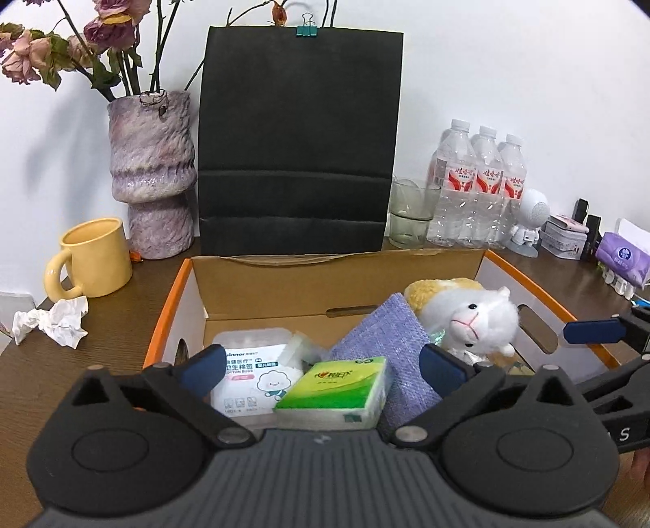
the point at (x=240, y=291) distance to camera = 28.7cm
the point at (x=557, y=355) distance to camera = 21.7cm
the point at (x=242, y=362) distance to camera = 19.2cm
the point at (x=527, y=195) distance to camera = 49.1cm
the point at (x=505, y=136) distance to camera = 47.8cm
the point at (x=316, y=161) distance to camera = 36.9cm
